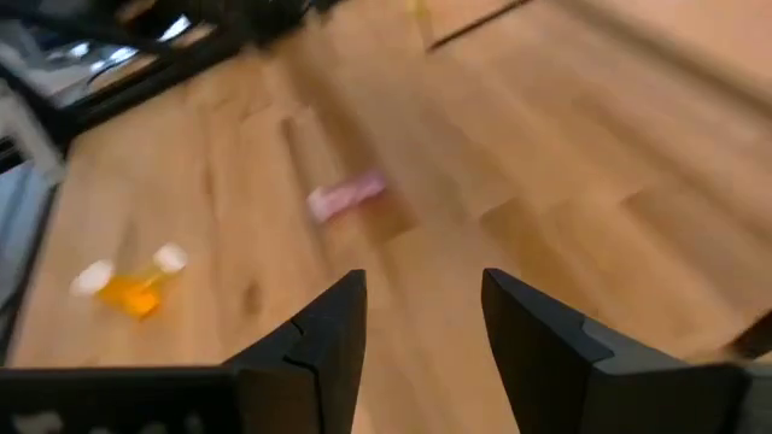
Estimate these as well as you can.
Query: which way to slide the orange bottle so it lines up with the gripper, left or right in the photo?
Result: right
Query: Answer right or left: which side of the gripper is the white cap near 170,258 on in the image?
Result: left
Query: Is 500 millimeters forward too short, in the sense that the gripper's fingertips would stop short of the white cap near 170,258?
Result: no
Query: Can you tell me whether moving the gripper 320 millimeters forward would bring its fingertips beyond the orange bottle?
Result: yes
Query: which vertical way in the frame should the gripper move to stay clear of the orange bottle?
Result: up
